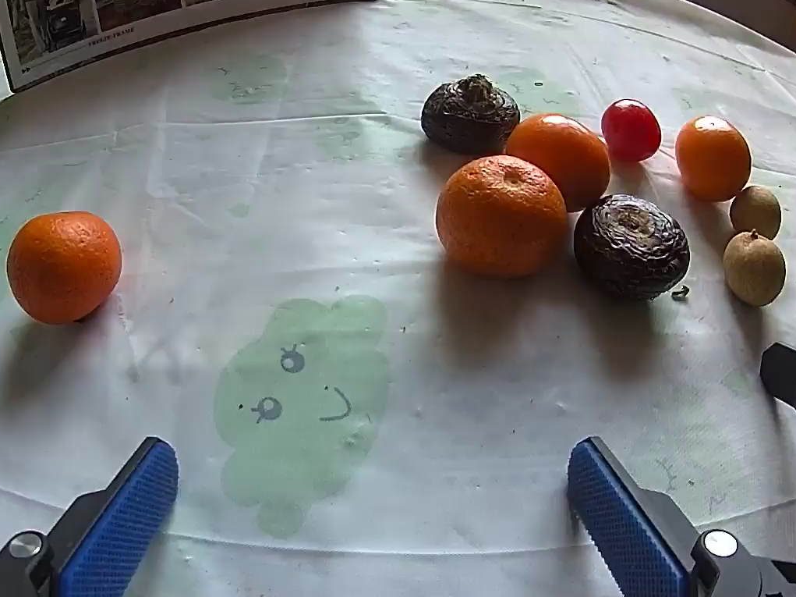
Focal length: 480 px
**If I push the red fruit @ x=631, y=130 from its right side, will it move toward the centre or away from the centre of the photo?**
Toward the centre.

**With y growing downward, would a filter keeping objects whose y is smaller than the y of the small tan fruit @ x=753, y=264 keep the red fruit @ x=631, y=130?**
Yes.

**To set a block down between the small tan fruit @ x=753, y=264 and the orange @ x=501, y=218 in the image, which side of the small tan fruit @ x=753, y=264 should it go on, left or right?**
Left.

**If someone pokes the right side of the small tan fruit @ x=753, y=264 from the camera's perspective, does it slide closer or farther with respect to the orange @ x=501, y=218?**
Closer.

